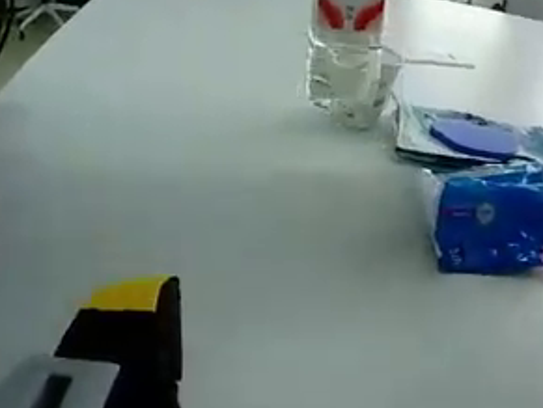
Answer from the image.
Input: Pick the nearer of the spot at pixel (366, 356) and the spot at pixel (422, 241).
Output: The spot at pixel (366, 356).
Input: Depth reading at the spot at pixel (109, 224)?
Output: About 28 centimeters.
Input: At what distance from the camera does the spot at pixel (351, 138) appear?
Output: About 40 centimeters.
